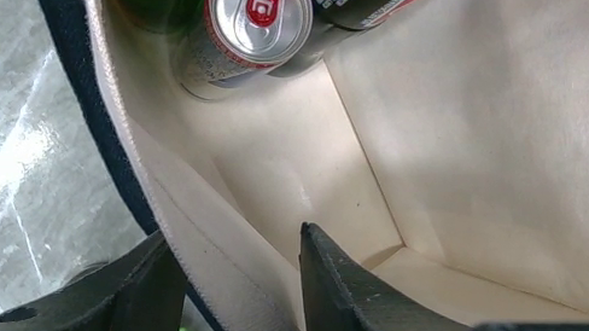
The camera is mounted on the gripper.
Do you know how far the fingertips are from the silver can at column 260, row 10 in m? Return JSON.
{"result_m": 0.120}

